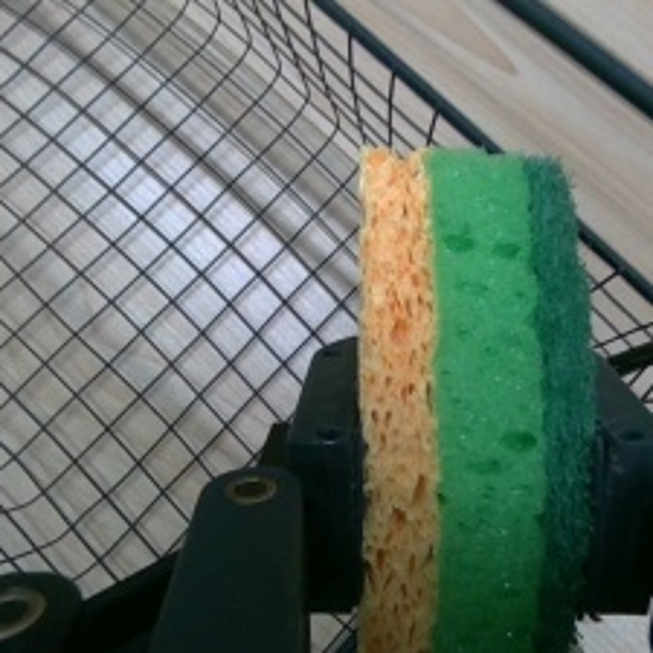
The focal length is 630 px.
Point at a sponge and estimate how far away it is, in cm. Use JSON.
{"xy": [477, 355], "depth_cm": 7.3}
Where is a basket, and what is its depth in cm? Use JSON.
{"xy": [71, 219], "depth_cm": 19.5}
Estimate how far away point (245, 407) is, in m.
0.188
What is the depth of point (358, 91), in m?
0.212
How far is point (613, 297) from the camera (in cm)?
20.5
